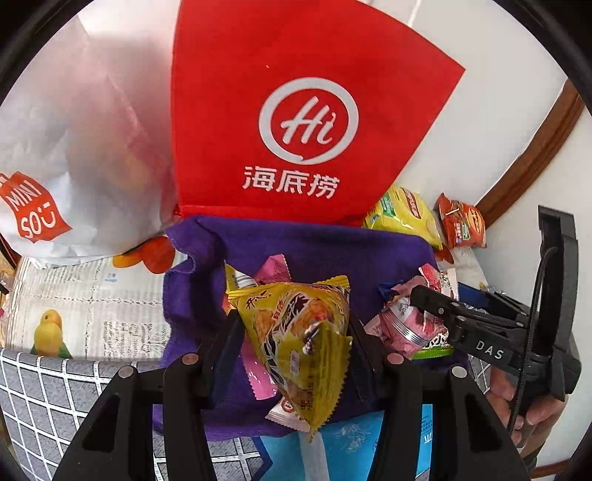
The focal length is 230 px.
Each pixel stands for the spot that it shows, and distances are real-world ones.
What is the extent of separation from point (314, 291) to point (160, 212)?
211mm

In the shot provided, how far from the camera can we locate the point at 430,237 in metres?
0.34

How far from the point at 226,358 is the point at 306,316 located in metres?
0.04

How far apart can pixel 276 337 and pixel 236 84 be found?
16.3cm

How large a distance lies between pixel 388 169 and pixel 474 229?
0.39 meters

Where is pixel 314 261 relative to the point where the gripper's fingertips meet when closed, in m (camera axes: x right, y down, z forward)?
(0.028, -0.029, 0.141)

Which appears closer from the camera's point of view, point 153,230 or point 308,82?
point 308,82

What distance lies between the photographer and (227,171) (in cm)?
19.4

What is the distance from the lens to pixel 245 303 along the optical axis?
0.12 m

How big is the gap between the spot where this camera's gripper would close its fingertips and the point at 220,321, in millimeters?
100

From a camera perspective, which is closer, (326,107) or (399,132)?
(326,107)

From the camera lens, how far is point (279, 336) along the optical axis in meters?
0.09

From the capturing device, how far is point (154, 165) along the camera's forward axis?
194 mm

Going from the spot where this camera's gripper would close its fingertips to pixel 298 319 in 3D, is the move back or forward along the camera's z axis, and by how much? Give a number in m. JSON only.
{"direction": "back", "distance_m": 0.042}

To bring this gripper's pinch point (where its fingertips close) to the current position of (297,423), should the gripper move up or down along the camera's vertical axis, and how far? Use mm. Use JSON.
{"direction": "down", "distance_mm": 91}

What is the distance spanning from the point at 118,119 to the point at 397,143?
0.856 ft

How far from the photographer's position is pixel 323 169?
0.679 ft

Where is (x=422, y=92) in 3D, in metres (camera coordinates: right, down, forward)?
(0.112, -0.141, 0.133)

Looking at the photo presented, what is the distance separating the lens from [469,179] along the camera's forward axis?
1.264 ft

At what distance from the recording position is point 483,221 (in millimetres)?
425

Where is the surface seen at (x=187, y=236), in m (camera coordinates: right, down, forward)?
(-0.102, -0.020, 0.206)

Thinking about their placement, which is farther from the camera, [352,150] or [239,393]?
[352,150]

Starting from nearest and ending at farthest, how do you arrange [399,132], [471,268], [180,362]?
1. [180,362]
2. [399,132]
3. [471,268]

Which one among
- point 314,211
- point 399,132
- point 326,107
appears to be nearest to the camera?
point 326,107

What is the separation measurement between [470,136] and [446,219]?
190mm

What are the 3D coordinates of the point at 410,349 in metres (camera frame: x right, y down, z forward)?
(0.121, 0.095, 0.197)

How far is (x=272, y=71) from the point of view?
4.77 inches
